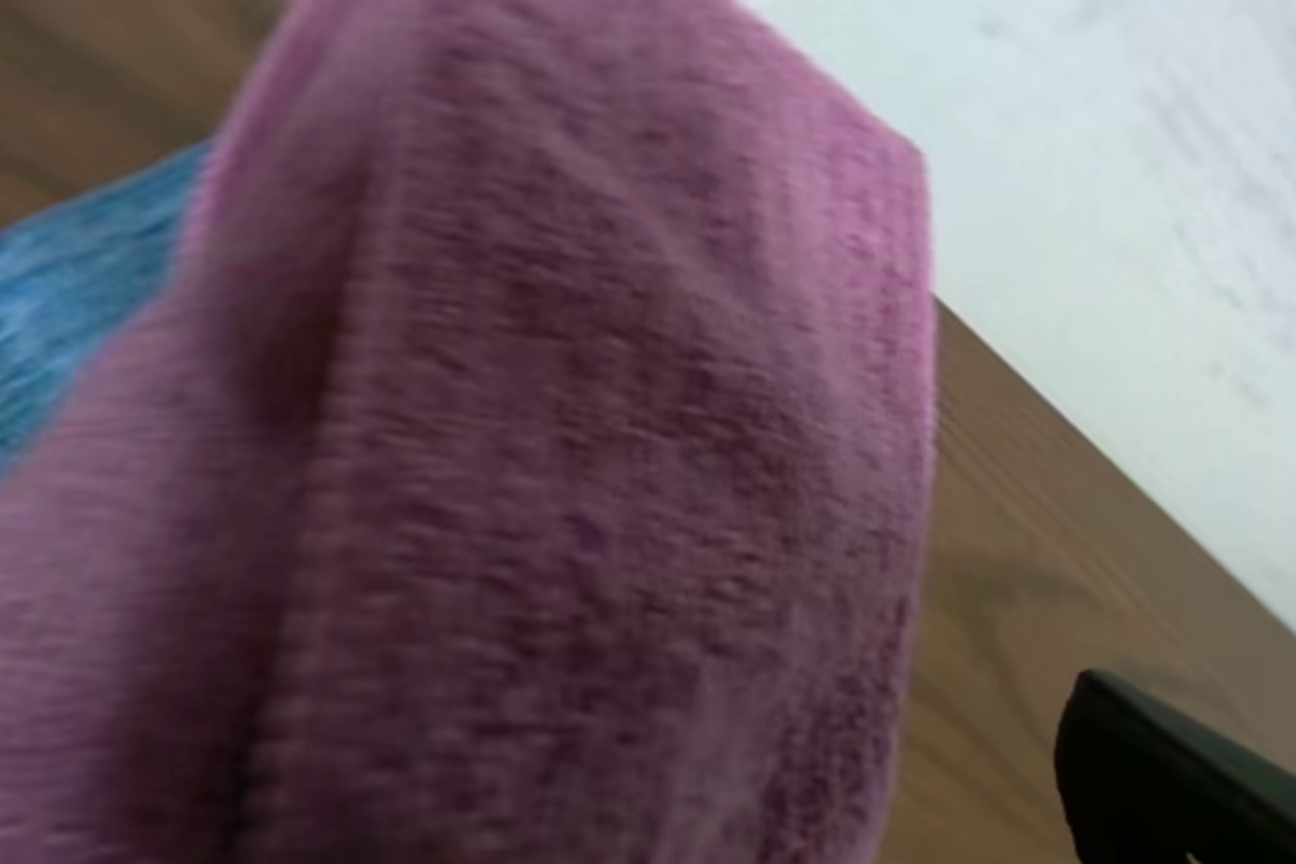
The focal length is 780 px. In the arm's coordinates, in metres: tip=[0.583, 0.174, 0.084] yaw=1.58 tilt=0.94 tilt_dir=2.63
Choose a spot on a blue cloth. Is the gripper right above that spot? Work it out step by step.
Blue cloth: pixel (30, 325)
Going straight down, the gripper lands at: (448, 700)
Offset right in the image ≈ -0.083 m
Offset up in the image ≈ 0.062 m
Image right, in the arm's axes = (cos(yaw), sin(yaw)) = (cos(1.58), sin(1.58)) = (-0.009, 1.000)
Image up, in the arm's axes = (-sin(yaw), cos(yaw)) = (-1.000, -0.009)
Move = offset right * image right + offset up * image up = -0.083 * (-0.009, 1.000) + 0.062 * (-1.000, -0.009) = (-0.061, -0.084) m
Target = tip + move = (0.583, 0.174) + (-0.061, -0.084) = (0.522, 0.090) m
Length of the move = sqrt((-0.061)^2 + (-0.084)^2) = 0.104 m
Lined up (within 0.02 m)? 0.104 >= 0.02, so no
